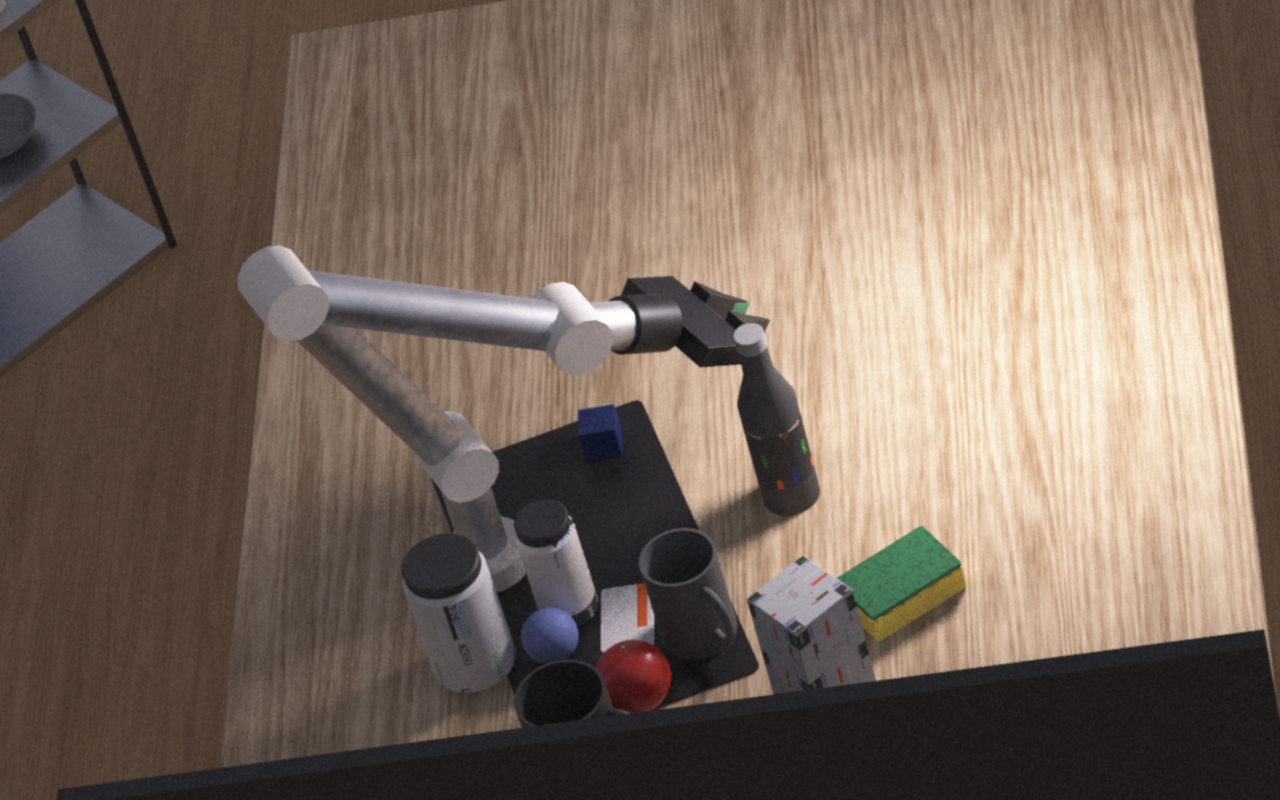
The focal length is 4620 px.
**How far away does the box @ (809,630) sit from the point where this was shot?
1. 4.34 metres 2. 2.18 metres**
1. 4.34 metres

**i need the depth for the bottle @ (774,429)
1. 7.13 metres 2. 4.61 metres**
2. 4.61 metres

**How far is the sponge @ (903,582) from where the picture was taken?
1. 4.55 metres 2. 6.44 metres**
1. 4.55 metres

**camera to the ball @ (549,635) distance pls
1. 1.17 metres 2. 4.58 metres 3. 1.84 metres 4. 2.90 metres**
2. 4.58 metres

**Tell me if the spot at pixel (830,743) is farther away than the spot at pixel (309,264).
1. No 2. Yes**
1. No

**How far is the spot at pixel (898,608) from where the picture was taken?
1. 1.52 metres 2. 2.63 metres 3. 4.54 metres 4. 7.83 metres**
3. 4.54 metres

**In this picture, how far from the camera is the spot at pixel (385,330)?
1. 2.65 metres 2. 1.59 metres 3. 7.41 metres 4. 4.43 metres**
4. 4.43 metres

